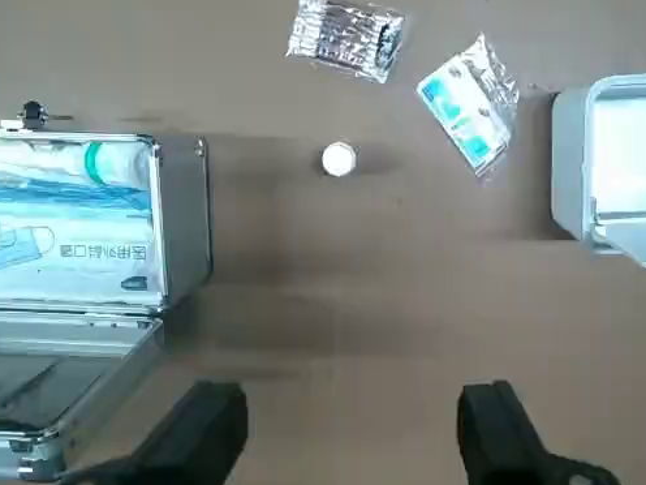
To back away from the waste bin at (575, 164), should the gripper move toward the right or left side of the image? Return JSON.
Answer: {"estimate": "left"}
After mirroring the image top-to-bottom, which would appear higher, the medicine bottle at (337, 159) or the swab packet at (347, 34)? Return JSON.
Answer: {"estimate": "the medicine bottle"}
If a cursor moved straight across the picture from right to left, would it pass the medical kit at (180, 223) before the glove packet at (472, 107)? Return JSON.
Answer: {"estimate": "no"}
Sliding the glove packet at (472, 107) toward the medical kit at (180, 223)? Push it right or left, as the camera sees it? Return JSON.
Answer: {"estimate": "left"}
To hold on to the part of the waste bin at (575, 164) with a single half-width crop, which side should I cut away, right or left? Return JSON.
Answer: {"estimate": "left"}
